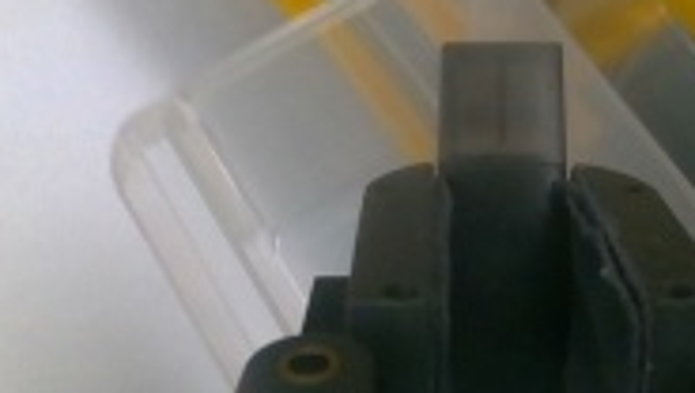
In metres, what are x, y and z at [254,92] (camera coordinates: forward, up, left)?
(0.361, 0.045, 0.039)

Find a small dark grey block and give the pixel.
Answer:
(500,277)

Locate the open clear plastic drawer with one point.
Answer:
[254,107]

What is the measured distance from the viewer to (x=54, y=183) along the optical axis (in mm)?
353

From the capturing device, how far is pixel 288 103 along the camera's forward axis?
0.358 m

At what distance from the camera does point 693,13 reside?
0.128 m

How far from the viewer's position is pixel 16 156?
14.09 inches

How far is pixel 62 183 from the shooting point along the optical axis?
35.3 centimetres

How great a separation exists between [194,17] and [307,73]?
0.196 ft

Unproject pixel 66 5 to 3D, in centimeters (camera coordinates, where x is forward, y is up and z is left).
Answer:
(38.3, 8.6, 12.6)

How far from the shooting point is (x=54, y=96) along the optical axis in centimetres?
36.7

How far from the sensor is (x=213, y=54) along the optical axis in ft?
1.211

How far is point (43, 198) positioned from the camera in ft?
1.150
